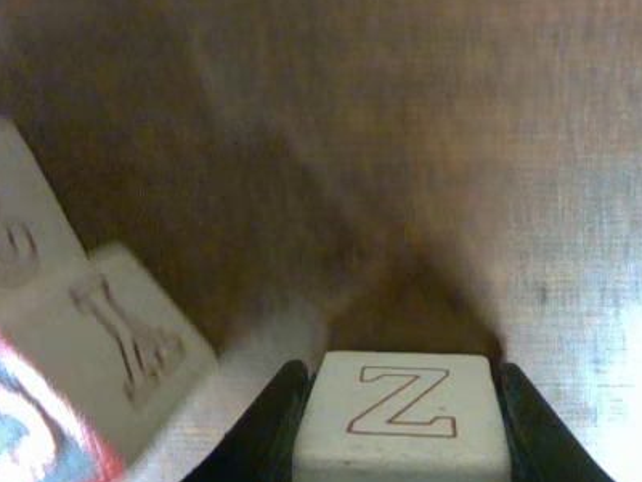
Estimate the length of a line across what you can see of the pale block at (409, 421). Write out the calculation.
Real span ~ 3.0 cm
Edge pixels: (302, 421), (503, 421)
Span in the image = 503 - 302 = 201 px
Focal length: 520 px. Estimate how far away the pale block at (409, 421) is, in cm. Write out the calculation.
Depth = focal length * real span / span in the image = 520 * 3.0 / 201 = 7.8 cm
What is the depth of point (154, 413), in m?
0.084
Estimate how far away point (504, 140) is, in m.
0.089
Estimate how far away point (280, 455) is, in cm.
6.8
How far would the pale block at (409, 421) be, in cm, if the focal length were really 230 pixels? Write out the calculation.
Depth = focal length * real span / span in the image = 230 * 3.0 / 201 = 3.4 cm
